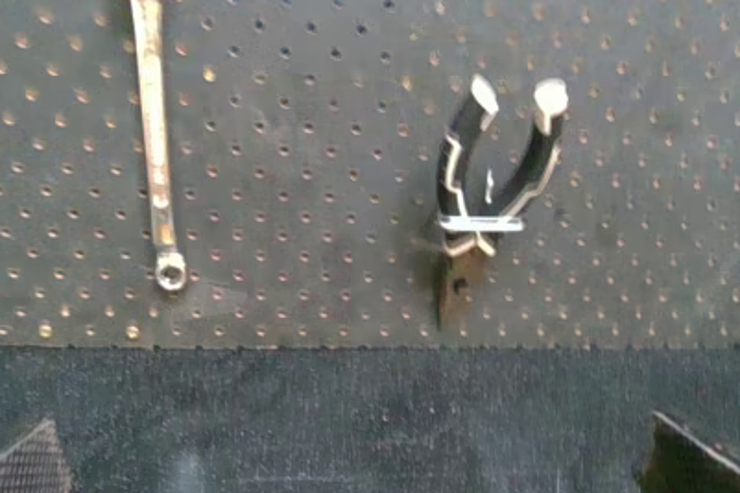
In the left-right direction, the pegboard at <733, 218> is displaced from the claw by 0.23 m to the right.
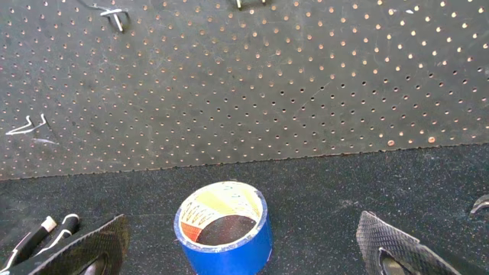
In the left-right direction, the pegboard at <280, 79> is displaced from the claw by 0.04 m to the right.
